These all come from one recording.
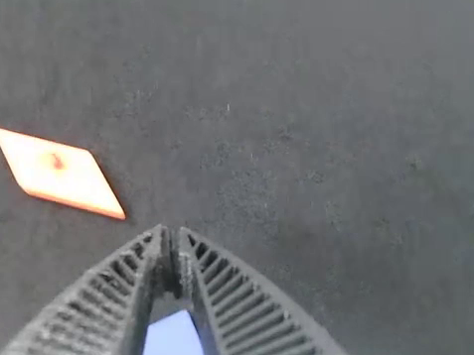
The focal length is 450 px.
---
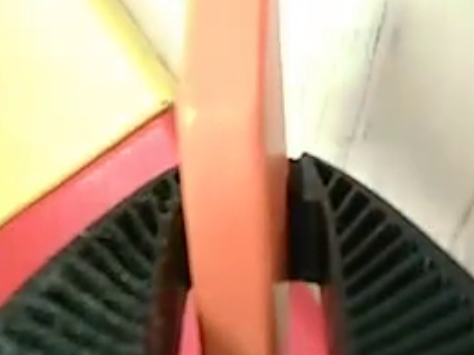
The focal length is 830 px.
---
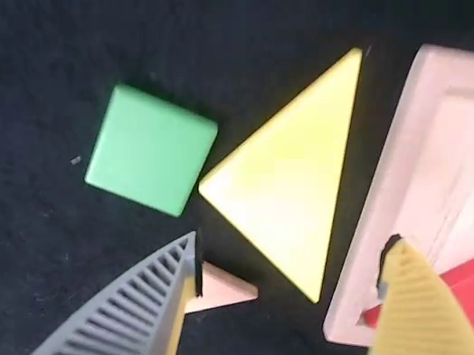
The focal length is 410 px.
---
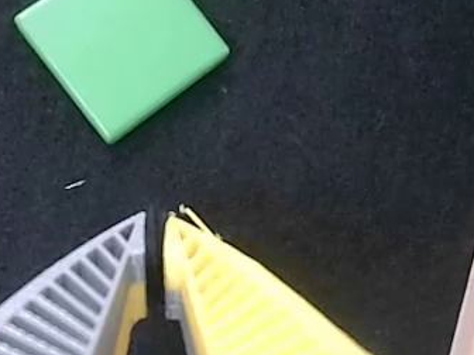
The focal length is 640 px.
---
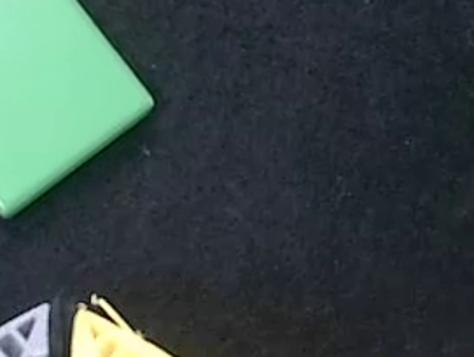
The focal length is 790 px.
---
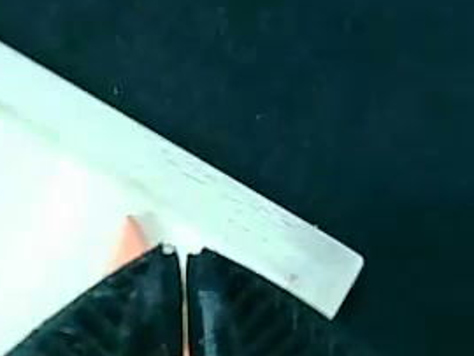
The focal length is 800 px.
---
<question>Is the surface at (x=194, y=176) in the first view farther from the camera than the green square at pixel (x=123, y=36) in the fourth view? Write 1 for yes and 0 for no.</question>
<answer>1</answer>
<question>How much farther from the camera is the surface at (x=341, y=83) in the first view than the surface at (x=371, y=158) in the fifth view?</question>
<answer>9 centimetres</answer>
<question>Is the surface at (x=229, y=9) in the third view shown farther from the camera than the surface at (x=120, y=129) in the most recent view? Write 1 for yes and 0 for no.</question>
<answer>0</answer>
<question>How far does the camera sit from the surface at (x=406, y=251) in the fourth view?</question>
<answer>16 centimetres</answer>
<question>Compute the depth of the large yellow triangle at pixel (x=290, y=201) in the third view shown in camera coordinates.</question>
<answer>15 centimetres</answer>
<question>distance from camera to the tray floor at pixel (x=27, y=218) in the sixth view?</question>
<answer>17 centimetres</answer>
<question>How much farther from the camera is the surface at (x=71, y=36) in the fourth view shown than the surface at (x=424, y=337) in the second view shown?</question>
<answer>4 centimetres</answer>
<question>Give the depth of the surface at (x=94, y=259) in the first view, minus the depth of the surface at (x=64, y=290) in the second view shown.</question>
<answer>10 centimetres</answer>
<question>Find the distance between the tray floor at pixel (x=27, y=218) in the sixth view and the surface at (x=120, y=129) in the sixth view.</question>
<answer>3 centimetres</answer>
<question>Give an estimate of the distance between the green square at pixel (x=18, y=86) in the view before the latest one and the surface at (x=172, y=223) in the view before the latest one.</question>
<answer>4 centimetres</answer>
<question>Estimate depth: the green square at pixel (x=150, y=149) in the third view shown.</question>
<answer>13 centimetres</answer>
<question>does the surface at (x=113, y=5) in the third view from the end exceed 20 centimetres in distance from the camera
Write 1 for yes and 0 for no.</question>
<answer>0</answer>
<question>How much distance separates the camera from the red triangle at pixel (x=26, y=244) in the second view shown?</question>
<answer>16 centimetres</answer>
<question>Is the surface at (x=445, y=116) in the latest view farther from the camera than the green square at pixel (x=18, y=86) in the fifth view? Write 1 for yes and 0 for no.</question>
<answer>1</answer>
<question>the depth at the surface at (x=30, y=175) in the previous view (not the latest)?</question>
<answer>14 centimetres</answer>
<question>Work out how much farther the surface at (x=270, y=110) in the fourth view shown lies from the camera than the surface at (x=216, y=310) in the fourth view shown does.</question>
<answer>5 centimetres</answer>
